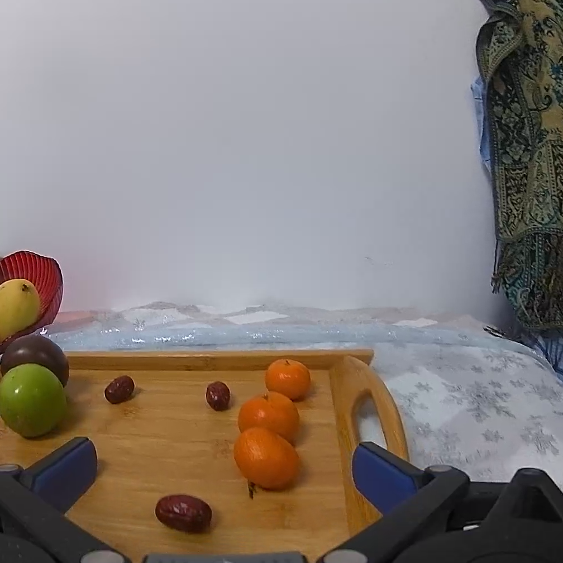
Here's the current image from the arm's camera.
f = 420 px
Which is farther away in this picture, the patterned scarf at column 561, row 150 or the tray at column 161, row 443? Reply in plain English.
Depth comparison of the patterned scarf at column 561, row 150 and the tray at column 161, row 443: the farther is the patterned scarf.
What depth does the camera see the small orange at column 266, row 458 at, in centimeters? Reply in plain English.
From the viewpoint of this photo, the small orange at column 266, row 458 is 23.6 centimeters away.
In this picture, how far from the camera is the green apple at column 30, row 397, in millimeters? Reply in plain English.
In camera coordinates, the green apple at column 30, row 397 has a depth of 296 millimeters.
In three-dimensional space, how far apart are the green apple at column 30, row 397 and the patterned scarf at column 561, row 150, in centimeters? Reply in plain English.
The segment joining the green apple at column 30, row 397 and the patterned scarf at column 561, row 150 has a length of 71.8 centimeters.
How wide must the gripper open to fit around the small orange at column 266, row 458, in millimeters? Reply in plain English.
The small orange at column 266, row 458 is roughly 43 millimeters across.
